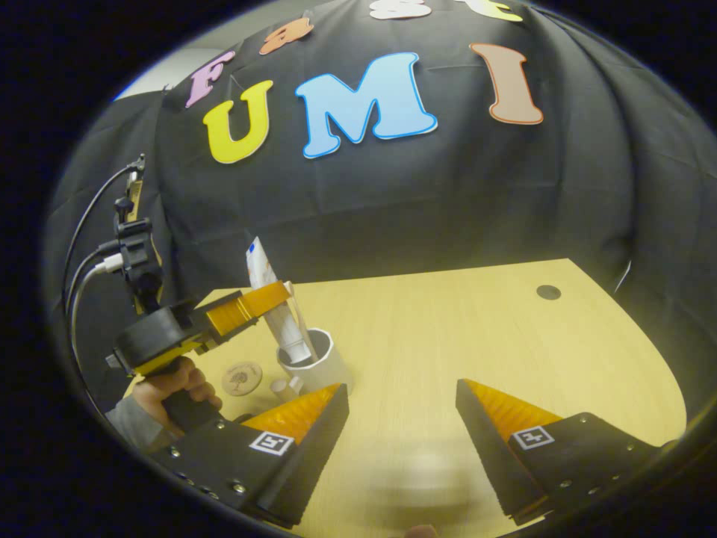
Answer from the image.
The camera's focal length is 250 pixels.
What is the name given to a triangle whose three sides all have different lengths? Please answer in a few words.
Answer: A scalene triangle
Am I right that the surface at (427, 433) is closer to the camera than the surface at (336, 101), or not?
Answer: Yep.
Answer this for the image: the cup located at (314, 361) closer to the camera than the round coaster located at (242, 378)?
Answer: Yep.
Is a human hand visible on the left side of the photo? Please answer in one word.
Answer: Yes
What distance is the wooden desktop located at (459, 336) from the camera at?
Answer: Around 0.361 m.
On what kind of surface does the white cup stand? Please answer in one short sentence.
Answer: The cup stands on a light wood-coloured table.
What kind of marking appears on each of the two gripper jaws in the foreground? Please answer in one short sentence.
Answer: Each jaw bears a square black-and-white fiducial marker.
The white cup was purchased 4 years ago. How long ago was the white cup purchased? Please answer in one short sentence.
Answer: The white cup was purchased 4 years ago.
